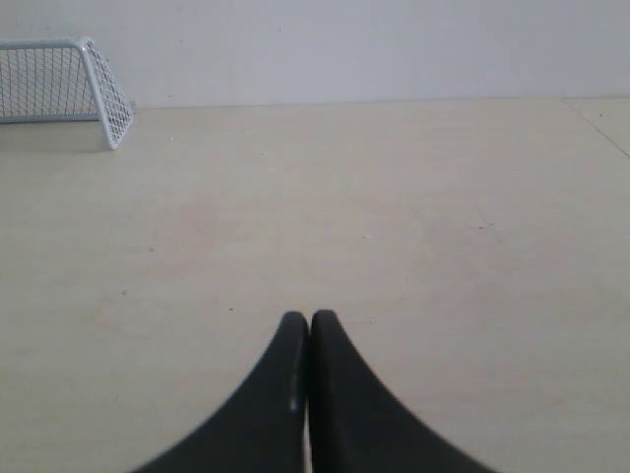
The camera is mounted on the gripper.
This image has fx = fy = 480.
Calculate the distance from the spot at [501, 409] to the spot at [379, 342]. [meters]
I get 0.081 m.
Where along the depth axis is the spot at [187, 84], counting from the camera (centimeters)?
It's roughly 66.2 cm from the lens.
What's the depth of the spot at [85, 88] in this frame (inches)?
Roughly 24.8 in from the viewpoint.
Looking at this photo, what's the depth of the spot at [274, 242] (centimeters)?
Its depth is about 41.7 cm.
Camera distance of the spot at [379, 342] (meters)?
That's 0.324 m.
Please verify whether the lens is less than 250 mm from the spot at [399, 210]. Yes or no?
No.
